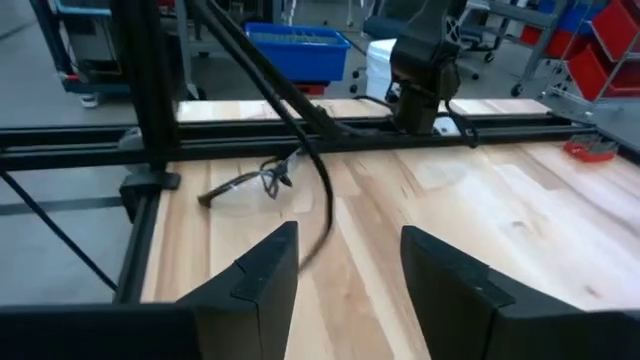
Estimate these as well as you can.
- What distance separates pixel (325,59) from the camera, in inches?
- 70.2 inches
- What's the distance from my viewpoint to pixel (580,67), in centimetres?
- 261.7 centimetres
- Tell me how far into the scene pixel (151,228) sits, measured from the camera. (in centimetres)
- 31.8 centimetres
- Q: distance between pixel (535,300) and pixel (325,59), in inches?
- 73.1 inches
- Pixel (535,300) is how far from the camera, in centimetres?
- 6.0 centimetres
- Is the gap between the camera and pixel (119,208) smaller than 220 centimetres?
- yes
